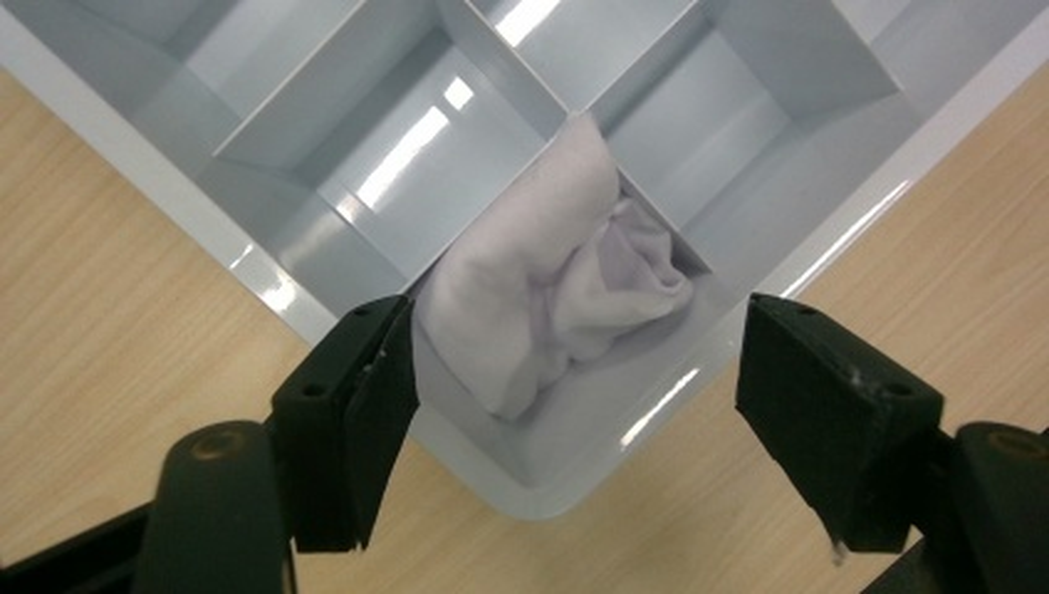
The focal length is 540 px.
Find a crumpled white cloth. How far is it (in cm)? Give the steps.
Position in the image: (545, 290)
Opposite edges: (429, 348), (639, 204)
Apparent size = sqrt((639 - 429)**2 + (348 - 204)**2) = 255 px
Real size ~ 7.4 cm
Depth = focal length * real size / apparent size = 540 * 7.4 / 255 = 15.7 cm
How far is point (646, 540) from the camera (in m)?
0.228
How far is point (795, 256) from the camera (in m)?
0.128
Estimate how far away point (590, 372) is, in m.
0.162
